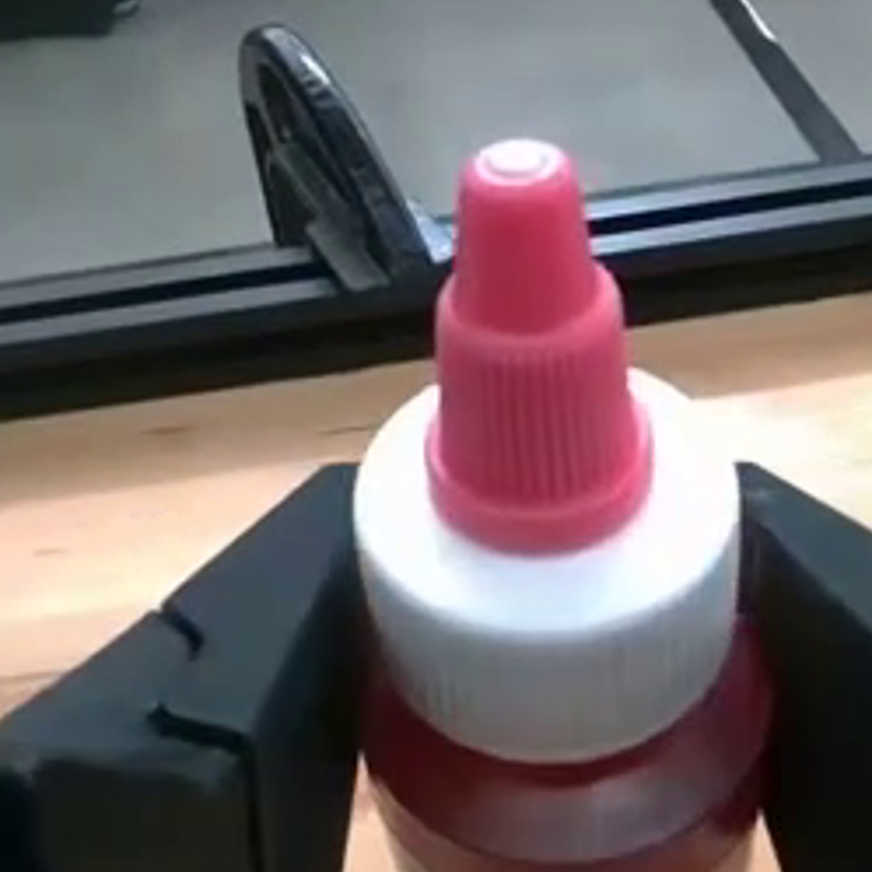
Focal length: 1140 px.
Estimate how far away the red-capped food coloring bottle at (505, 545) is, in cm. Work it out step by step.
Physical span ≈ 2.5 cm
Edge pixels: (360, 552), (738, 535)
Span in the image = √((738 - 360)² + (552 - 535)²) = 378 px
Depth = focal length × physical span / span in the image = 1140 × 2.5 / 378 = 7.5 cm
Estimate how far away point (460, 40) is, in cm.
227.1
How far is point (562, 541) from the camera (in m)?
0.072
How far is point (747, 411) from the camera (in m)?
0.218
